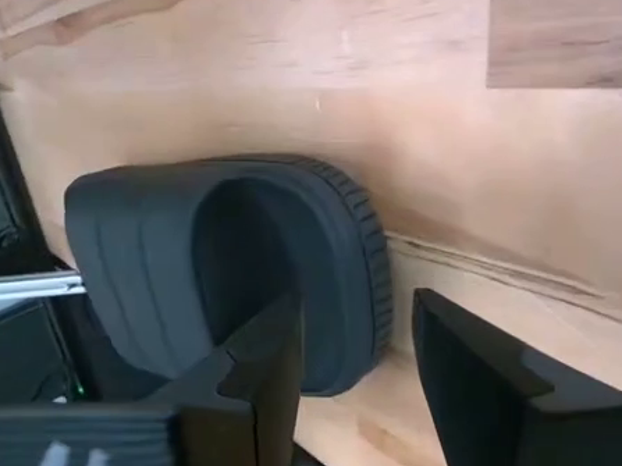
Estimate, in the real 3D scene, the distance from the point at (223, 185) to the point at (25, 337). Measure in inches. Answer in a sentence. The direct distance between the point at (223, 185) and the point at (25, 337) works out to 24 inches.
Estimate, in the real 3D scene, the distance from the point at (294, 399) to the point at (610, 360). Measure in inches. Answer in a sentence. The direct distance between the point at (294, 399) and the point at (610, 360) works out to 3 inches.
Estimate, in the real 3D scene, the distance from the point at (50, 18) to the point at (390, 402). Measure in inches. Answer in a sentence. The direct distance between the point at (50, 18) and the point at (390, 402) works out to 12 inches.
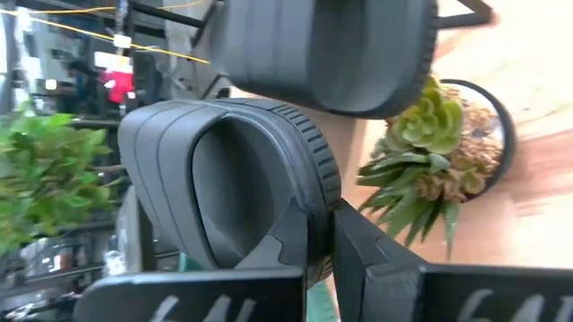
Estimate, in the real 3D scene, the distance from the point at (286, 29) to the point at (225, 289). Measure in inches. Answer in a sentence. The direct distance between the point at (286, 29) and the point at (225, 289) works out to 6 inches.
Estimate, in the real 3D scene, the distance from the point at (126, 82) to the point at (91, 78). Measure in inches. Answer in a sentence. The direct distance between the point at (126, 82) and the point at (91, 78) works out to 68 inches.
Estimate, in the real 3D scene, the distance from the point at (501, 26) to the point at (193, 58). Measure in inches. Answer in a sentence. The direct distance between the point at (501, 26) and the point at (193, 58) works out to 148 inches.
